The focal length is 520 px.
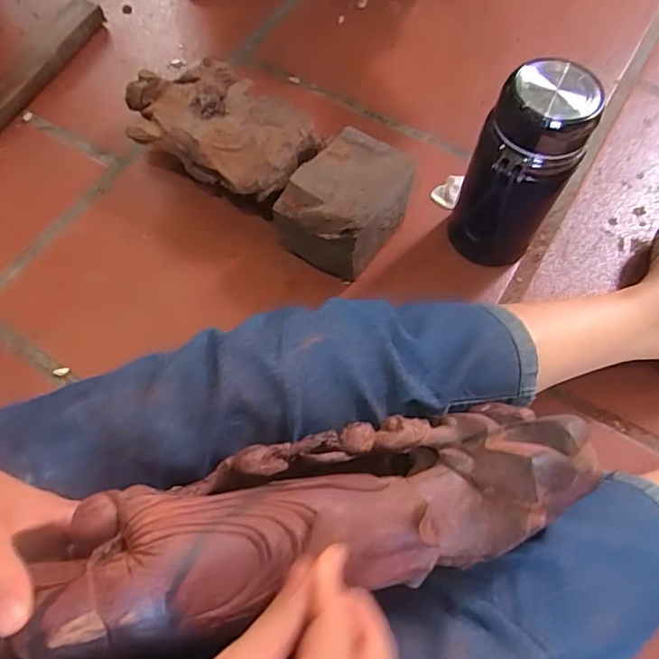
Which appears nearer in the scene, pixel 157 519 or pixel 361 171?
pixel 157 519

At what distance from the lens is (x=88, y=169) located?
68.8 cm

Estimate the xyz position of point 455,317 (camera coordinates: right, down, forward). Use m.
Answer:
(0.105, -0.010, 0.432)

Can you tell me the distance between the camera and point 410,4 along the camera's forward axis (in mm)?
816

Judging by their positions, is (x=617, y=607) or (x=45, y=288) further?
(x=45, y=288)

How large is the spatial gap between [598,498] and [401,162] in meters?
0.371

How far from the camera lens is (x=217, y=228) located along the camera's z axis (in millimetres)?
641

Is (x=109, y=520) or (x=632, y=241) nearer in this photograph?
(x=109, y=520)

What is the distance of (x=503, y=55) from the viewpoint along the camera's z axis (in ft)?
2.387

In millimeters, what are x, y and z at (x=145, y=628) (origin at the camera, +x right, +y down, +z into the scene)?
(-86, 140, 243)

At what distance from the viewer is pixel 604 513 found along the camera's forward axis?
0.394 meters

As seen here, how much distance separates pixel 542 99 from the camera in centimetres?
45.1

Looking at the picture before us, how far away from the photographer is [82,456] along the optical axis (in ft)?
1.068

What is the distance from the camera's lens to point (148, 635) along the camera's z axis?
0.245 metres

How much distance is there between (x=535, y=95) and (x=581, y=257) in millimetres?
240

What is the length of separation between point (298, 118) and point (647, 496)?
1.666ft

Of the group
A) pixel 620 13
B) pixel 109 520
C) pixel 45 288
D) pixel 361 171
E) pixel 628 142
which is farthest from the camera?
pixel 620 13

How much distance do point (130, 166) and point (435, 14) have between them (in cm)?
50.4

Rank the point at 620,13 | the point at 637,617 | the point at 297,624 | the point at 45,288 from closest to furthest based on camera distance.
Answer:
the point at 297,624 → the point at 637,617 → the point at 45,288 → the point at 620,13

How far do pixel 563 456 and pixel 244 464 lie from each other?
19.4cm

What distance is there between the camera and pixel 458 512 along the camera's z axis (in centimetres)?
32.1

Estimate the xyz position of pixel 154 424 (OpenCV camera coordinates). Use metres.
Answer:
(-0.113, 0.061, 0.334)

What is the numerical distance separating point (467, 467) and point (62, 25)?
832 millimetres
